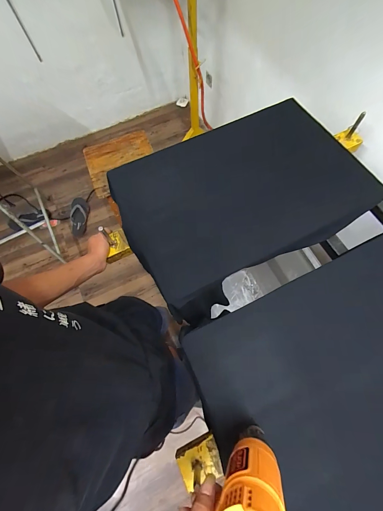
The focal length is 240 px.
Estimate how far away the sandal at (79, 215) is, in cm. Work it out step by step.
Opposite edges: (81, 197), (76, 238)
Physical span ≈ 26.6 cm
Span in pixels = sqrt((81 - 76)^2 + (238 - 197)^2) = 41 px
Distance = focal length * physical span / span in pixels = 240 * 26.6 / 41 = 155.7 cm
